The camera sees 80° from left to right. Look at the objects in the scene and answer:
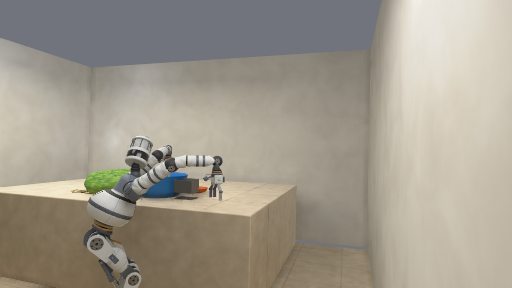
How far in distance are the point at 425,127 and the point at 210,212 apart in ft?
5.182

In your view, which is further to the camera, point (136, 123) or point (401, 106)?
point (136, 123)

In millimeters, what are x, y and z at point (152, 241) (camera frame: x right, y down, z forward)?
(-802, 755, 2355)

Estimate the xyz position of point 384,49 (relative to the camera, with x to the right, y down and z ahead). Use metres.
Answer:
(1.016, -0.747, 2.405)

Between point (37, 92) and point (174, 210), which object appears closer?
point (174, 210)

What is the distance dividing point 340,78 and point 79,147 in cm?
435.3

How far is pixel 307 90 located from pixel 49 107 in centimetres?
386.8

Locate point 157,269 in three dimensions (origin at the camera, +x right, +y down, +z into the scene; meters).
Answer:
(-0.757, 0.964, 2.336)

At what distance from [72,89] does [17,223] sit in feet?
9.401

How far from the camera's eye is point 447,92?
84.2 cm

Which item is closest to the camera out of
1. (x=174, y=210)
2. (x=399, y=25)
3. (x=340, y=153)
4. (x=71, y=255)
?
(x=399, y=25)

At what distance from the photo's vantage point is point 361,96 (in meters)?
4.024

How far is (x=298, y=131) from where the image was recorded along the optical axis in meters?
4.255

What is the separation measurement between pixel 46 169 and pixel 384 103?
4.764 m

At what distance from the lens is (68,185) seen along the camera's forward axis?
3.429 m

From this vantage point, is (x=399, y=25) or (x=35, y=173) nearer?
(x=399, y=25)

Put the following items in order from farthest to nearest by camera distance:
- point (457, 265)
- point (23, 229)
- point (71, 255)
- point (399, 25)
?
point (23, 229) > point (71, 255) > point (399, 25) > point (457, 265)

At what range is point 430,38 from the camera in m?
1.032

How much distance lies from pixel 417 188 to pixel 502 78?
72.2cm

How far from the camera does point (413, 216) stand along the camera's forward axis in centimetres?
123.6

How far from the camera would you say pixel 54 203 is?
2649 millimetres

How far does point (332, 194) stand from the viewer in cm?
410.1

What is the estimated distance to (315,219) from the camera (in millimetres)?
4159
